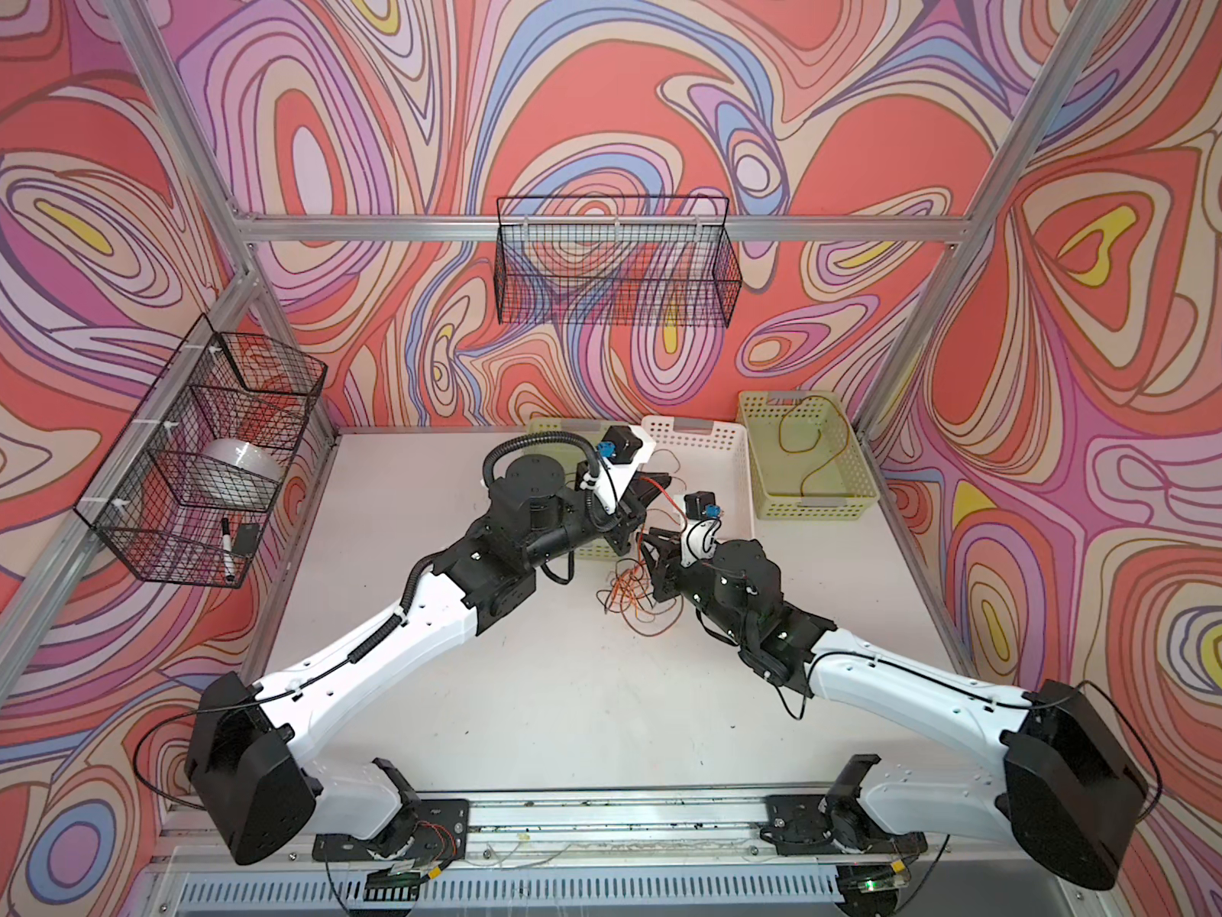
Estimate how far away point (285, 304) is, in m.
1.03
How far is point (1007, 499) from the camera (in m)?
0.86
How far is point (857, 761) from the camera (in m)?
0.69
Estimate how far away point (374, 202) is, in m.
0.91
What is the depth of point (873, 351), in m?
1.16
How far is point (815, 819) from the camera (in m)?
0.75
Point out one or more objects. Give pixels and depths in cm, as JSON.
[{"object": "white bowl in wire basket", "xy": [231, 468], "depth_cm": 70.7}]
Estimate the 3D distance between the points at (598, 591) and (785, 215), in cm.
70.4
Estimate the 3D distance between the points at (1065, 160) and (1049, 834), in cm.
87.2
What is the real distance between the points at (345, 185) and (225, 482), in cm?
50.9
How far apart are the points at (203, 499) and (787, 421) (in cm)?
110.8
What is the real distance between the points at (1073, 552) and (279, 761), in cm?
95.2
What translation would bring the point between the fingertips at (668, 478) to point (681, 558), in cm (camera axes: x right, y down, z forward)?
2.2, 10.0, 3.4
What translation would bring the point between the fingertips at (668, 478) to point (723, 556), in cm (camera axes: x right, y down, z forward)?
5.2, 8.7, -5.0
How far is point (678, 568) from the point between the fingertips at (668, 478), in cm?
12.2
